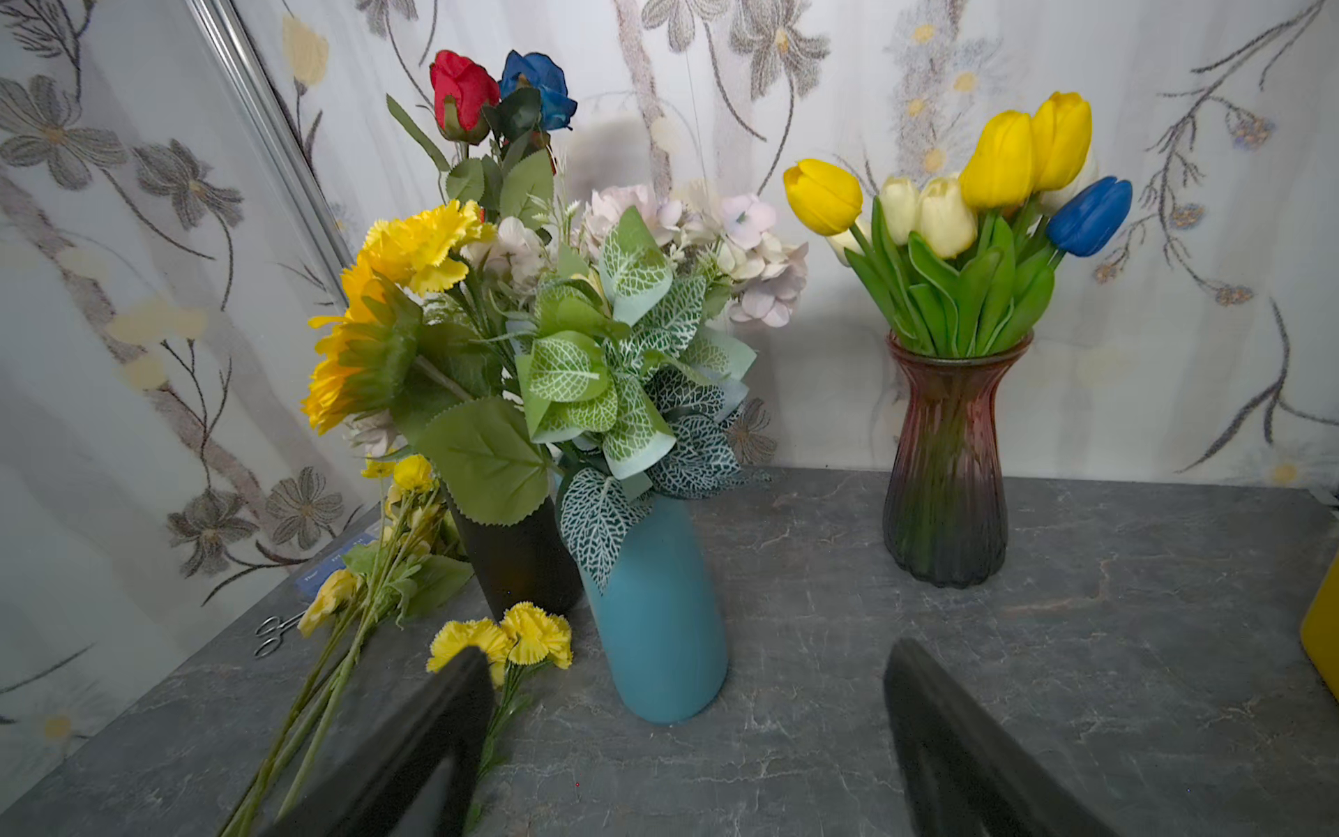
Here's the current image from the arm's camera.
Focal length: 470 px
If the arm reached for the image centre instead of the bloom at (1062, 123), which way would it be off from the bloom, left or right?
Left
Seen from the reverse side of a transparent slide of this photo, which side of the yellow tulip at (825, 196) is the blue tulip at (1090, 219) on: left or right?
Left
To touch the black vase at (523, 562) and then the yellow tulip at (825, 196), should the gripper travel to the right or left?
Right
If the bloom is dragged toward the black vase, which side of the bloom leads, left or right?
Left
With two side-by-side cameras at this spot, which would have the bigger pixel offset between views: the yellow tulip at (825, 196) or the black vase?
The yellow tulip
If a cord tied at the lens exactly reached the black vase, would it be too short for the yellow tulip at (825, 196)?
No
